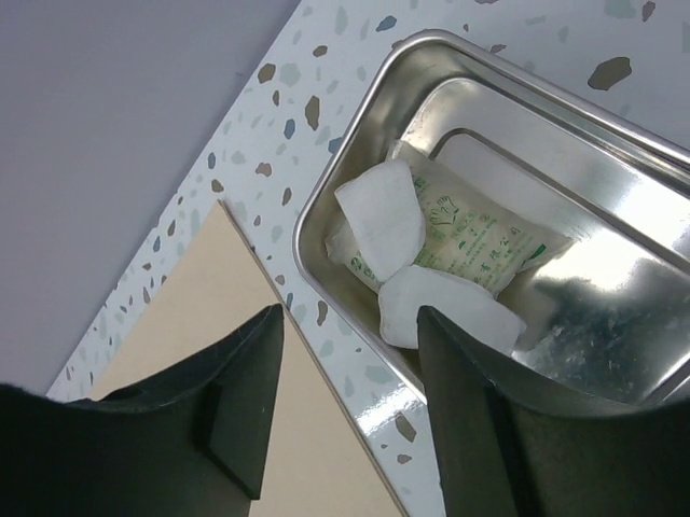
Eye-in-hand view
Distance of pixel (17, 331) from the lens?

48.2 cm

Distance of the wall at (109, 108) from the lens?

32.4 cm

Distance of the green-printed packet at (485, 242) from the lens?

21.2 cm

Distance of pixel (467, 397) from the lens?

8.7 cm

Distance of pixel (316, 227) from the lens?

27.3 cm

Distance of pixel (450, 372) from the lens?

10.2 cm

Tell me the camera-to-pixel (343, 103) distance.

30.3 cm

